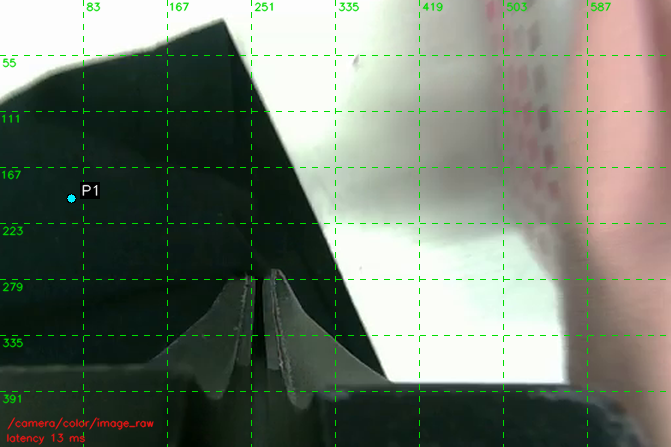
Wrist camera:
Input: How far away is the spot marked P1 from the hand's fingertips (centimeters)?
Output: 9.1
